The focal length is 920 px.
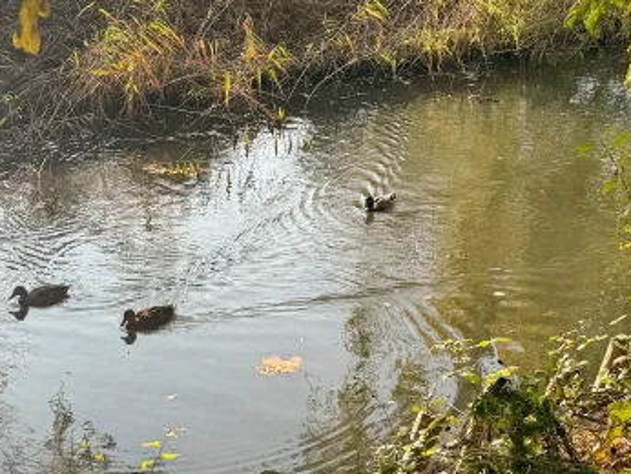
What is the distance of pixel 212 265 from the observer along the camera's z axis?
6826mm

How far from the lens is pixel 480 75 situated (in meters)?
12.3

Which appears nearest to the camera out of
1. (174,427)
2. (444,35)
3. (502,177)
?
(174,427)

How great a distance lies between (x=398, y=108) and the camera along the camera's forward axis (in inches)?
433

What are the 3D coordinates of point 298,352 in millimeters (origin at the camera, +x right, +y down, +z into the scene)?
(-111, 689, 5551)

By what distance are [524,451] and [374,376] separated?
2.54m

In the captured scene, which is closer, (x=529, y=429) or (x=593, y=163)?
(x=529, y=429)

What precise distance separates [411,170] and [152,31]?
155 inches

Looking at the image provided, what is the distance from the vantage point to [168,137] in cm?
1004

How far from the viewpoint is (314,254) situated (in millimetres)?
6944

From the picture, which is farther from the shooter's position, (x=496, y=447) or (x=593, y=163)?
(x=593, y=163)

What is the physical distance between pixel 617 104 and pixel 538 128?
1.34 meters

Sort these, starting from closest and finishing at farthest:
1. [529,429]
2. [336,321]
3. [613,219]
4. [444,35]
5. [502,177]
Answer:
[529,429] < [336,321] < [613,219] < [502,177] < [444,35]

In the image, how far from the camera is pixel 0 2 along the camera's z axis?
11.4m

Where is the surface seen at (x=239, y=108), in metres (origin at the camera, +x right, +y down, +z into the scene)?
(-0.89, -1.50, 10.59)

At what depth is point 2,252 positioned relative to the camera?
7008 millimetres

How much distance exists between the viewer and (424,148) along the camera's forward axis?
9.56 m

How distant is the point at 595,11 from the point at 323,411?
8.99 ft

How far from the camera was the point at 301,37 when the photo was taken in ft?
40.3

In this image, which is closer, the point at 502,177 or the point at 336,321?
the point at 336,321

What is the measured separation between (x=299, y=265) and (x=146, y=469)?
262 centimetres

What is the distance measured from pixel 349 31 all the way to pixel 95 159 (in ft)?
14.6

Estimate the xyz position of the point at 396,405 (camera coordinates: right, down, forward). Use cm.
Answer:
(42, 89, 496)
